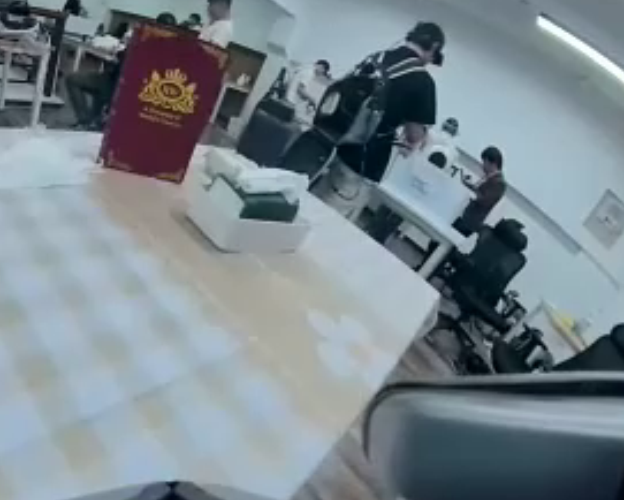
Euclidean the holder at (249,210)–the surface at (100,116)	304.6 centimetres.
distance from the surface at (284,178) to the surface at (81,40)	411.4 centimetres.
d(the surface at (240,349), the surface at (58,240))	25.2 centimetres.
the holder at (249,210) camera depth	55.4 centimetres.
